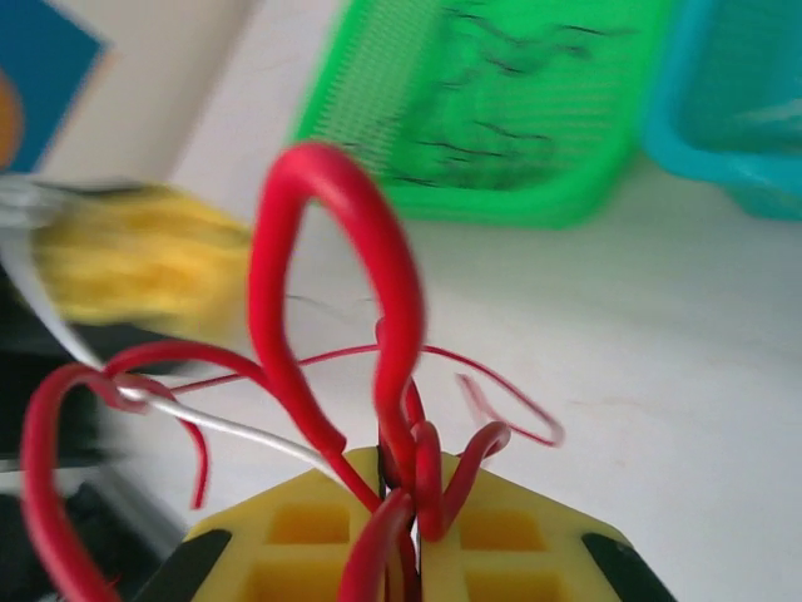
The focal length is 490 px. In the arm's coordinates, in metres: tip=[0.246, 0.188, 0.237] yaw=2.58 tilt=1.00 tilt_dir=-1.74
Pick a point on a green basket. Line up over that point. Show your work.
Green basket: pixel (489, 112)
Going straight down, the gripper lands at: (405, 477)
Gap right in the image ≈ -0.048 m (measured in the arm's xy plane; from this camera angle, the point appears right of the landing spot)
Gap up in the image ≈ 0.310 m
Image right, in the arm's axes = (cos(yaw), sin(yaw)) = (cos(2.58), sin(2.58)) = (-0.846, 0.533)
Image up, in the arm's axes = (-sin(yaw), cos(yaw)) = (-0.533, -0.846)
Move = gap right · image right + gap up · image up = -0.048 · (-0.846, 0.533) + 0.310 · (-0.533, -0.846) = (-0.125, -0.288) m
Goal = tip + move = (0.246, 0.188) + (-0.125, -0.288) = (0.121, -0.100) m
Distance to move = √((-0.125)² + (-0.288)²) = 0.314 m
Lined up before moving (within 0.02 m)? 0.314 ≥ 0.02, so no
